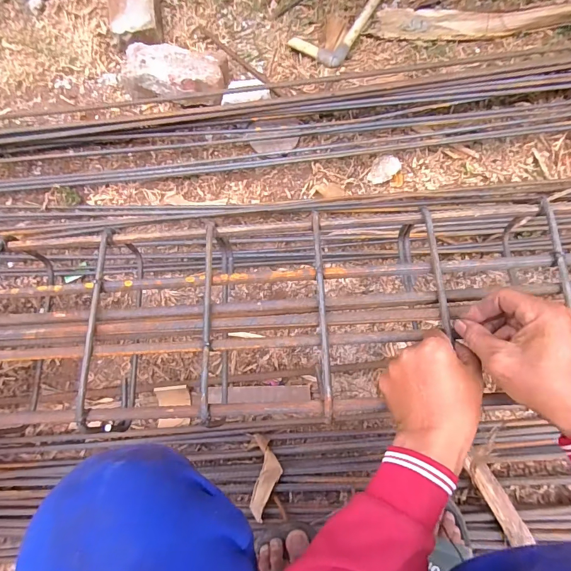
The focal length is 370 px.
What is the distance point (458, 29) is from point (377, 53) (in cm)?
17.4

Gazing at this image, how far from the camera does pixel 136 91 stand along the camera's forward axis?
2.484ft

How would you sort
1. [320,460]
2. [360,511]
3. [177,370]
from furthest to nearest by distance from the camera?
1. [177,370]
2. [320,460]
3. [360,511]

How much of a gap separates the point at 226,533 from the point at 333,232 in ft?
1.61

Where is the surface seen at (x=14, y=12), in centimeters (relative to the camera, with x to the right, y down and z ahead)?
(-63.7, -64.3, 87.5)

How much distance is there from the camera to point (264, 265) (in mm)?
682

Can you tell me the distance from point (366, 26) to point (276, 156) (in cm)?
37.6

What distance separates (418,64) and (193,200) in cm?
54.6

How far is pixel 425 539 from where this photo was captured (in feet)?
0.88

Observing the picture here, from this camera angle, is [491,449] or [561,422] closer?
[561,422]

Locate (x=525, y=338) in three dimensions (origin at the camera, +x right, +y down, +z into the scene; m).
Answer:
(0.199, 0.044, 0.308)

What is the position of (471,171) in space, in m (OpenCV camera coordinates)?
(0.350, -0.215, 0.699)

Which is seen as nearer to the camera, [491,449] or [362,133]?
[491,449]

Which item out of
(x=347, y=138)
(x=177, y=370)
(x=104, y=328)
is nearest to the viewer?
(x=104, y=328)

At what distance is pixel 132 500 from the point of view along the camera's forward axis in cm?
24.1

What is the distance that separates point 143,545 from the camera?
0.23 metres

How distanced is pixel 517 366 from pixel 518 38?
780mm

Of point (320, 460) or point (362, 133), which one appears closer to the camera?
point (320, 460)

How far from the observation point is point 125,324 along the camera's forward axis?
1.406ft

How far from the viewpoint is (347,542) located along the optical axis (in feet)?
0.92

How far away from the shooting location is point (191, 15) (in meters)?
0.85

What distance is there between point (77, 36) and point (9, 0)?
21.6 cm

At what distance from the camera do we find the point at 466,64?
2.456ft
